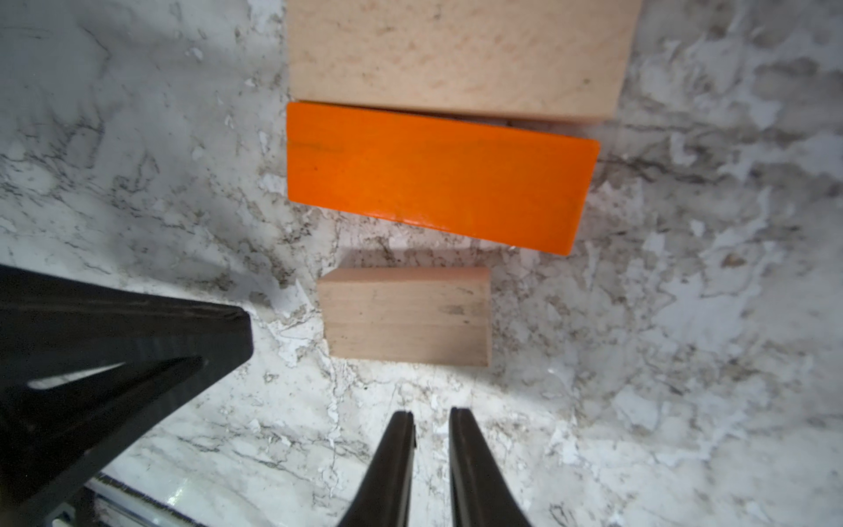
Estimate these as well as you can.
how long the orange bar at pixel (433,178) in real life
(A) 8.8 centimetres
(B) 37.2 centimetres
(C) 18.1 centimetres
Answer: A
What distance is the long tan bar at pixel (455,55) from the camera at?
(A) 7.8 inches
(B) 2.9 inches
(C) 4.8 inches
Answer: B
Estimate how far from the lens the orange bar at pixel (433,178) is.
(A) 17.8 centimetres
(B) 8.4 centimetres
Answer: B
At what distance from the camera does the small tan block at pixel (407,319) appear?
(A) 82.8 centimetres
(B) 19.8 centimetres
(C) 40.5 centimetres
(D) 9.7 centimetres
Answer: D
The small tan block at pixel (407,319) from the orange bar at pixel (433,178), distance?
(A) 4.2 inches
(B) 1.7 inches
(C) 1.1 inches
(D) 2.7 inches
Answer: B
